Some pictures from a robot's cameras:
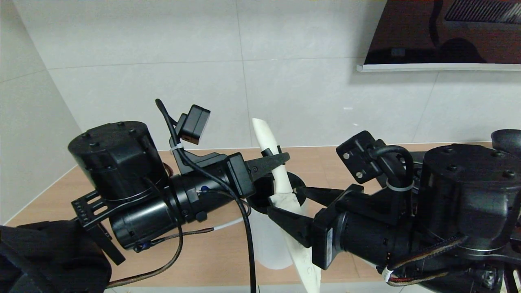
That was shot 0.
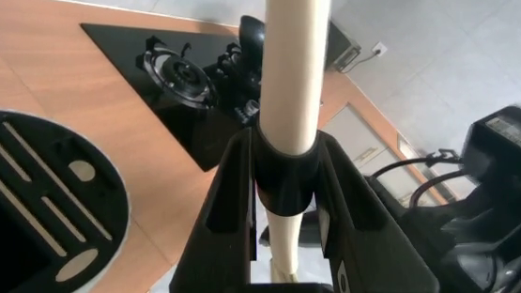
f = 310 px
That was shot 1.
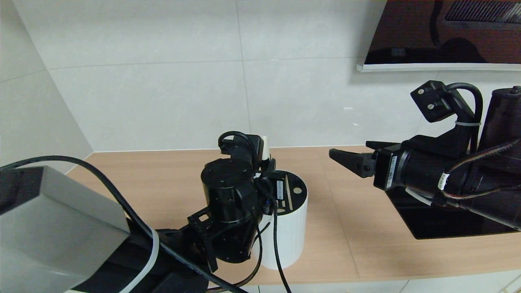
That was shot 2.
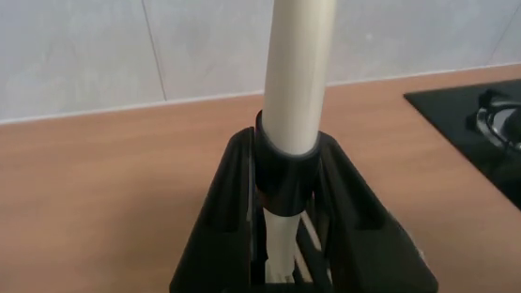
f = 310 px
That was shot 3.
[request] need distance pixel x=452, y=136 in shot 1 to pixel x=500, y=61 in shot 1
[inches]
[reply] 17 inches
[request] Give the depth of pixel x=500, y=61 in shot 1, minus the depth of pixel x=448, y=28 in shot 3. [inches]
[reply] 32 inches
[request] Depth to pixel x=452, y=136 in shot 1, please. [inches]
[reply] 69 inches
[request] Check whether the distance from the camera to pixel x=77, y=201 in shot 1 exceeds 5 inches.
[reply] yes
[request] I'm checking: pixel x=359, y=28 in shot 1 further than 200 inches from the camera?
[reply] no
